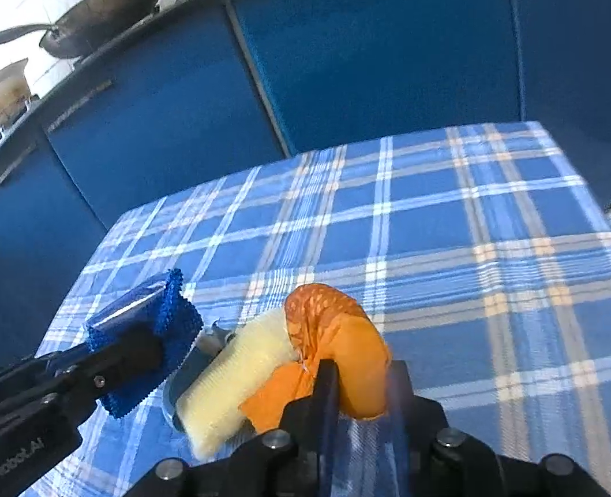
Query: Which is further into the scene, the spot at column 197, row 94 or the blue cloth seen at column 159, row 314?
Result: spot at column 197, row 94
Query: Straight-line distance, the blue cloth seen at column 159, row 314 to the pale yellow foam roll seen at column 240, row 378? Measure in mm. A rough figure will do.
Result: 49
Query: Let me check the distance from the spot at column 441, row 300 to the spot at column 594, row 411. Measure in mm. A rough figure will do.
Result: 101
Query: How far is the pale yellow foam roll seen at column 240, row 378 from me, looking through this camera? Measure in mm. A rough figure will do.
Result: 162
Query: If you measured from the camera, would the spot at column 424, row 21 or the spot at column 441, row 300 be closer?
Result: spot at column 441, row 300
